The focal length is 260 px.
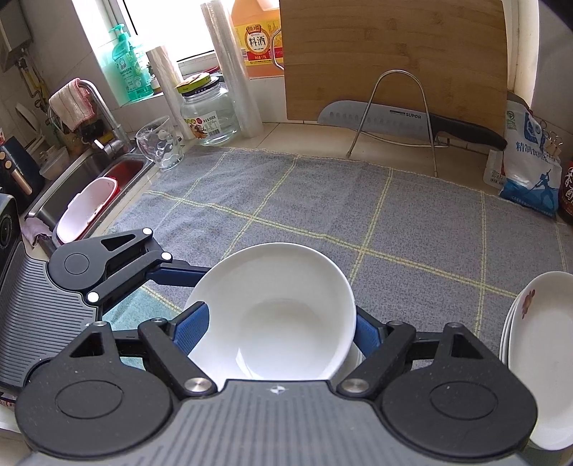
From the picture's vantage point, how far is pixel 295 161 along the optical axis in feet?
1.349

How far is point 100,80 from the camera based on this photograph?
0.623 meters

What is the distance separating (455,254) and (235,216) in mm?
291

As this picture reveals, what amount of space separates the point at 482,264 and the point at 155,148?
571mm

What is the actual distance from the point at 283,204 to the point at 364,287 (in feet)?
0.534

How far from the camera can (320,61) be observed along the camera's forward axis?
1.083 feet

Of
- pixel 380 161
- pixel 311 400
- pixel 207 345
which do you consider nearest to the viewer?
pixel 311 400

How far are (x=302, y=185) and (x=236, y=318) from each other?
261 mm

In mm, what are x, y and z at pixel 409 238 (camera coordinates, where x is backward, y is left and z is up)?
(-285, -154, 9)

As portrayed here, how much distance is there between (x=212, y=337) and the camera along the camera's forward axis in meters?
0.153

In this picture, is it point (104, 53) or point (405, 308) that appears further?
point (104, 53)

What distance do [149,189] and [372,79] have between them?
441mm

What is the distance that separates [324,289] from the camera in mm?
146

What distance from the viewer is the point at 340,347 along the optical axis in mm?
115

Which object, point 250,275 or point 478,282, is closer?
point 250,275

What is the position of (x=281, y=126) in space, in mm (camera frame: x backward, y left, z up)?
(-514, -7, 247)

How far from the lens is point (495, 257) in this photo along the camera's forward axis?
238 mm

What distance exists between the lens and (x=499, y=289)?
21.5cm

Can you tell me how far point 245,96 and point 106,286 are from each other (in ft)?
1.450

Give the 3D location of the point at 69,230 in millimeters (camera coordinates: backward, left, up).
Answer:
(-539, 544, 40)

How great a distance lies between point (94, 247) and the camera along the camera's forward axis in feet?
0.483

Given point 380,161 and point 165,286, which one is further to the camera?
point 380,161

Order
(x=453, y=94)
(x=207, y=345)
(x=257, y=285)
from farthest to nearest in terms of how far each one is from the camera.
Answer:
(x=453, y=94) → (x=257, y=285) → (x=207, y=345)
